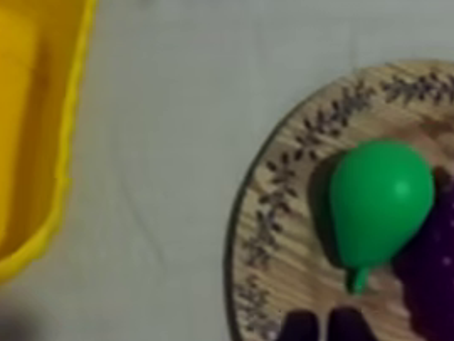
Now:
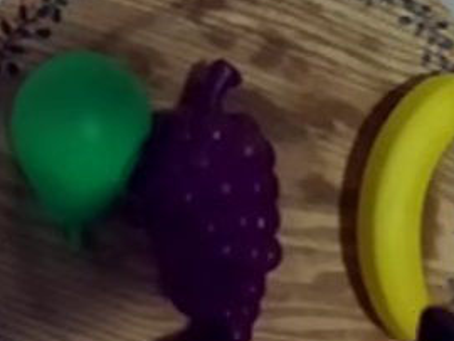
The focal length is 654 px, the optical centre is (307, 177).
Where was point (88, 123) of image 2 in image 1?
[407, 183]
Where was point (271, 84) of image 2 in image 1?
out of view
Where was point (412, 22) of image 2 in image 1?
out of view
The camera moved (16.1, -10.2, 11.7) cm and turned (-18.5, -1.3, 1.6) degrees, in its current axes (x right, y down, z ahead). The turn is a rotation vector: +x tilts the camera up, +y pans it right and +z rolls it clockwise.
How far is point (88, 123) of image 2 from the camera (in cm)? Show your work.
In image 1: (407, 183)
Lens distortion: too large to triangulate
Depth by eye ≈ 26.2 cm
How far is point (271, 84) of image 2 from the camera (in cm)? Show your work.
In image 1: out of view, so can't triangulate
Depth by eye ≈ 34.3 cm
